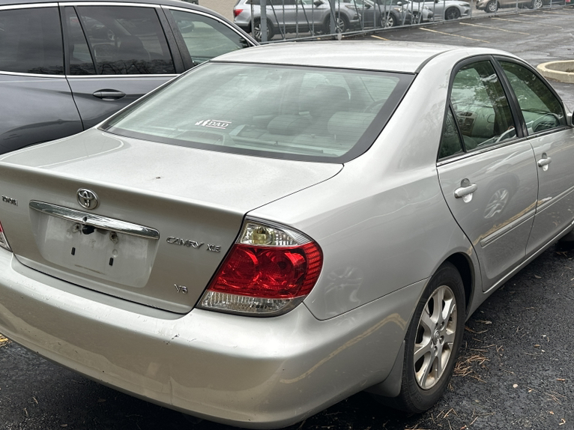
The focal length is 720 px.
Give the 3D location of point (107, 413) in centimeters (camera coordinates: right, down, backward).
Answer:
(-80, 88, -322)

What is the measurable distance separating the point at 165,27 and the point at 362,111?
2.86m

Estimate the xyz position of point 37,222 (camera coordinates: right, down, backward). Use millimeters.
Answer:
(-978, 31, -2844)

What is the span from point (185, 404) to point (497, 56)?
271 centimetres

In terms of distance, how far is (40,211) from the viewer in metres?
2.81

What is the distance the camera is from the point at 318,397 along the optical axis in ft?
8.12

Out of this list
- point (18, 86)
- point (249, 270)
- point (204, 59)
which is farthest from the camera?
point (204, 59)

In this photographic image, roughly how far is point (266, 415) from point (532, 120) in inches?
106

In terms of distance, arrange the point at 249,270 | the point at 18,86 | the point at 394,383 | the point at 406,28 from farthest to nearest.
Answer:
1. the point at 406,28
2. the point at 18,86
3. the point at 394,383
4. the point at 249,270

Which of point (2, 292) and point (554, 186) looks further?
point (554, 186)

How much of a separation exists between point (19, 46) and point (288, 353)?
129 inches

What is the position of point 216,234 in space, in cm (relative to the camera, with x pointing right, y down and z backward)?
(-23, 6, -239)

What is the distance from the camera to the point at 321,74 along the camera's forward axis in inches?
137

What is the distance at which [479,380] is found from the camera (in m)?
3.51

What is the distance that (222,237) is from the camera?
2.38 metres

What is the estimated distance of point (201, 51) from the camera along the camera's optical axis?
5.79m

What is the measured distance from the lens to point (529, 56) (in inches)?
801

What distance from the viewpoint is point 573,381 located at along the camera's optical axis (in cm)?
348

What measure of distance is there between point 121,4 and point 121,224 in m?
3.20

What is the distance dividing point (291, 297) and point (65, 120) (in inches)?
112

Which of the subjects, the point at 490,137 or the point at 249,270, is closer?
the point at 249,270

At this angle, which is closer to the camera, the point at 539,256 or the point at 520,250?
the point at 520,250

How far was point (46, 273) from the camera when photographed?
2.84 metres
